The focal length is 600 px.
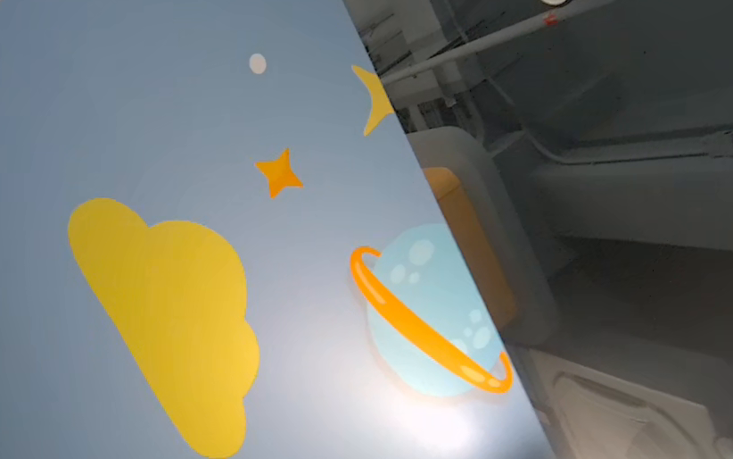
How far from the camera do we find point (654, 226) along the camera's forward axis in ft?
8.796

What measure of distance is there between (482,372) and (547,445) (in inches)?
6.23

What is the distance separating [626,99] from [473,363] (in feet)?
8.582

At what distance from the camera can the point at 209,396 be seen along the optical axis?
73.1 centimetres

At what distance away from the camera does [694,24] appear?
2.844 meters

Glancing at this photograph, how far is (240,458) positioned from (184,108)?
0.421 metres

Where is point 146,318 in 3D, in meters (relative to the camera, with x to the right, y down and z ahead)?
(-0.267, 0.101, 0.688)

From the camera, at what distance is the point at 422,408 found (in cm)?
86.8

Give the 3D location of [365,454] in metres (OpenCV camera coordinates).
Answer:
(-0.006, 0.291, 0.835)

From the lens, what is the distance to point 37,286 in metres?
0.628

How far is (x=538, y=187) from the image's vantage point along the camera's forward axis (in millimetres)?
3078

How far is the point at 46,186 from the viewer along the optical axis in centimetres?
62.7

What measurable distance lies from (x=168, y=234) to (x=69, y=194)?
0.410ft

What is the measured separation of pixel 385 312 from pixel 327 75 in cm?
29.2

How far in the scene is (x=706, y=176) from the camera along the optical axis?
7.899ft

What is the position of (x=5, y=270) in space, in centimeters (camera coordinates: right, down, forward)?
(-41.2, 4.0, 61.0)

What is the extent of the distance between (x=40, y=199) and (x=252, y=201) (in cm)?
25.4

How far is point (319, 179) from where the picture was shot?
0.774m
